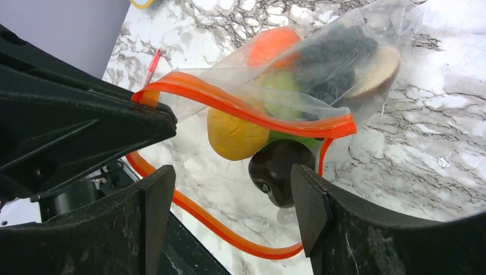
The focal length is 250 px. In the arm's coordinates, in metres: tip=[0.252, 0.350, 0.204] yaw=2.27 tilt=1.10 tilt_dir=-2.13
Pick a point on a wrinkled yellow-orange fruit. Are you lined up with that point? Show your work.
Wrinkled yellow-orange fruit: at (236, 137)
Spot straight below the gripper: (279, 170)
Gap right in the image ≈ -0.025 m
Gap up in the image ≈ 0.026 m
Image right, in the arm's axes = (cos(yaw), sin(yaw)) = (cos(2.27), sin(2.27)) = (-0.644, 0.765)
Image up, in the arm's axes = (-sin(yaw), cos(yaw)) = (-0.765, -0.644)
Move = gap right × image right + gap up × image up = -0.025 × (-0.644, 0.765) + 0.026 × (-0.765, -0.644) = (-0.004, -0.036) m
Target = tip + move = (0.252, 0.350) + (-0.004, -0.036) = (0.248, 0.314) m
Distance to move = √((-0.004)² + (-0.036)²) = 0.036 m
Lined up (within 0.02 m)? 0.036 ≥ 0.02, so no
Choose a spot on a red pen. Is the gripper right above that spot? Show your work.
Red pen: at (154, 62)
Spot straight below the gripper: (279, 170)
Gap right in the image ≈ -0.289 m
Gap up in the image ≈ 0.206 m
Image right, in the arm's axes = (cos(yaw), sin(yaw)) = (cos(2.27), sin(2.27)) = (-0.644, 0.765)
Image up, in the arm's axes = (-sin(yaw), cos(yaw)) = (-0.765, -0.644)
Move = gap right × image right + gap up × image up = -0.289 × (-0.644, 0.765) + 0.206 × (-0.765, -0.644) = (0.029, -0.354) m
Target = tip + move = (0.252, 0.350) + (0.029, -0.354) = (0.281, -0.004) m
Distance to move = √(0.029² + (-0.354)²) = 0.355 m
Lined up (within 0.02 m)? 0.355 ≥ 0.02, so no
